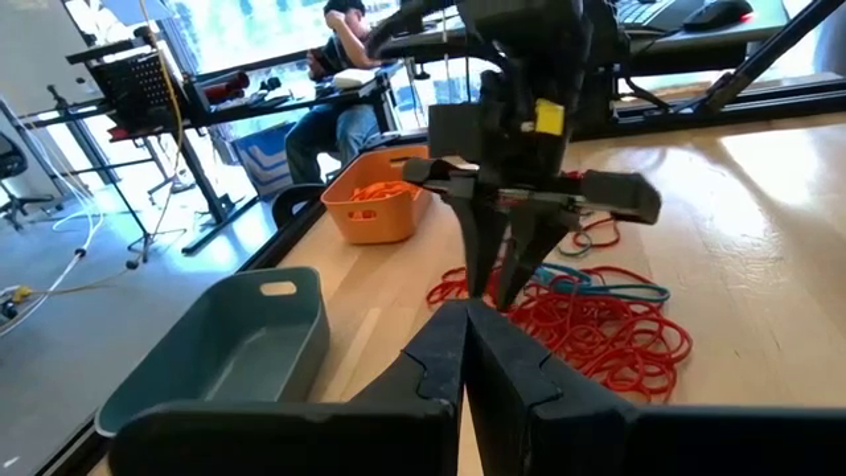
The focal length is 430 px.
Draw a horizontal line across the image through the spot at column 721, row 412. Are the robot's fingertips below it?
No.
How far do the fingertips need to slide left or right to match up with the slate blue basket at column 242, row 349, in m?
0.170 metres to the left to line up with the slate blue basket at column 242, row 349.
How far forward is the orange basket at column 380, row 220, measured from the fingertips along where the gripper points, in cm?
The orange basket at column 380, row 220 is 34.1 centimetres ahead.
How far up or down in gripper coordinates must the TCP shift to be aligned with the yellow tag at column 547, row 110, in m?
The TCP, moving up or down in gripper coordinates to center on the yellow tag at column 547, row 110, needs to go 0.043 metres up.
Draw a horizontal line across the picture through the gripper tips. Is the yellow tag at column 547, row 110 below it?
No.
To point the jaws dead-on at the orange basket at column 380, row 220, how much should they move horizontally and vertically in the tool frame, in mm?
To line the gripper up with the orange basket at column 380, row 220 in its own frame, it should move 61 millimetres to the left and 78 millimetres down.
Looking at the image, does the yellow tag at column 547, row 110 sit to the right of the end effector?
Yes
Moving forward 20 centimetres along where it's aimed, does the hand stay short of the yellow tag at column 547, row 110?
No
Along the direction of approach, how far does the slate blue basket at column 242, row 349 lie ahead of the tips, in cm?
Estimated 21.7 centimetres.
